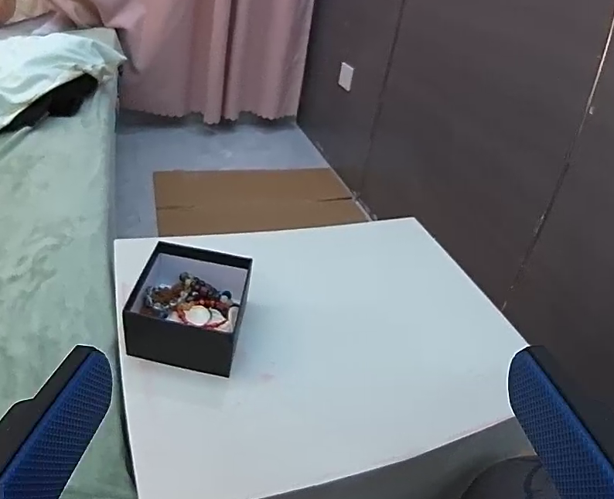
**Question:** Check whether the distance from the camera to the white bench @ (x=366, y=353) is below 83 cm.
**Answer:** Yes.

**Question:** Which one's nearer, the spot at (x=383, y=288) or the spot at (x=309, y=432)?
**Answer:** The spot at (x=309, y=432).

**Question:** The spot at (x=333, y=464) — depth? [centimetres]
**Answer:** 37.0 cm.

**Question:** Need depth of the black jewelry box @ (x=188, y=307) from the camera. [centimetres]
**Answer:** 46.1 cm.

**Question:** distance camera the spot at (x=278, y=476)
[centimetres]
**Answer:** 35.3 cm.

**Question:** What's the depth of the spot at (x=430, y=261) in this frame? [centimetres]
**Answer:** 63.8 cm.

